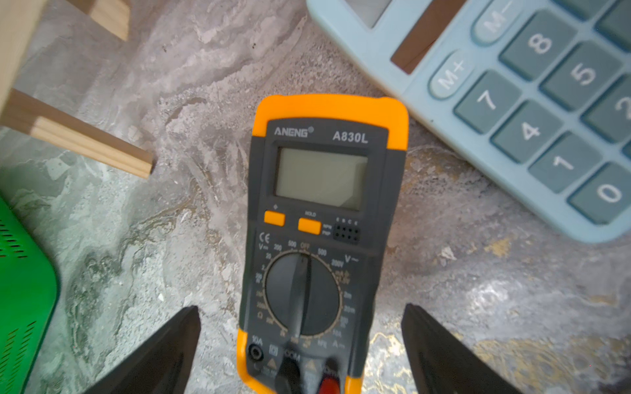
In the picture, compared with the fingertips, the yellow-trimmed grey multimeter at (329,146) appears higher.
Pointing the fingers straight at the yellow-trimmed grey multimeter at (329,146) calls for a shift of 0.01 m to the right and 0.06 m up.
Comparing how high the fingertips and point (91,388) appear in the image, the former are higher.
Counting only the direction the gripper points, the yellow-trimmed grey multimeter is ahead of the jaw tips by 0.03 m.
